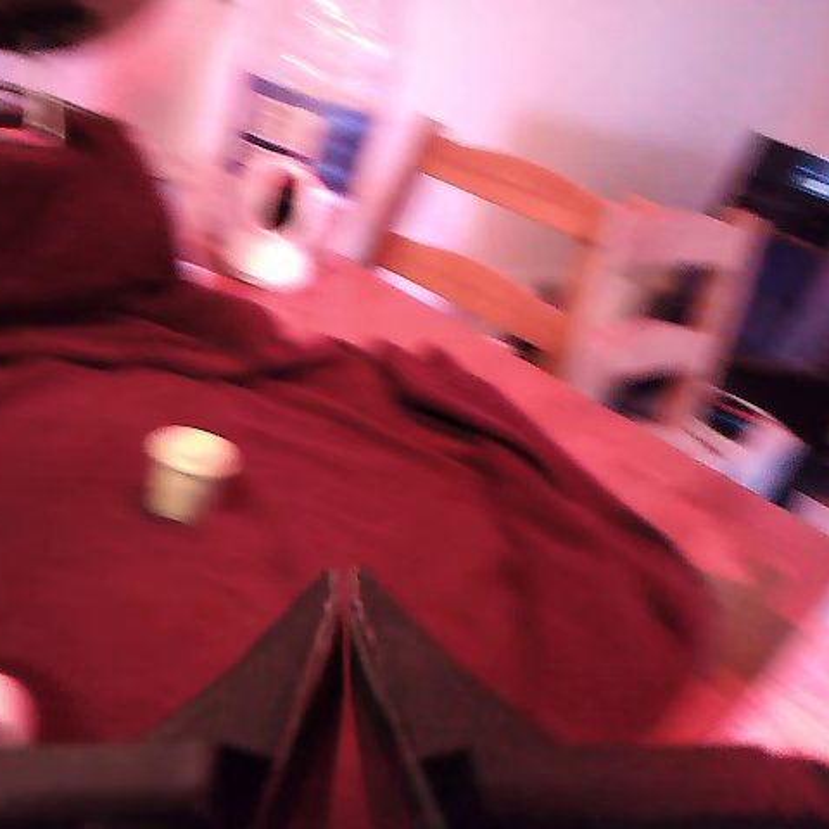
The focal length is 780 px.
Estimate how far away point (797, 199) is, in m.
1.588
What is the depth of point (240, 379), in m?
0.552
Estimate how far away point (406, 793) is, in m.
0.076
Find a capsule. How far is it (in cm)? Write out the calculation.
Pixel: (189, 472)
Edges: (191, 427), (191, 524)
Apparent size = 524 - 427 = 97 px
Actual size ≈ 5.1 cm
Distance from the camera = focal length × actual size / apparent size = 780 × 5.1 / 97 = 41.0 cm
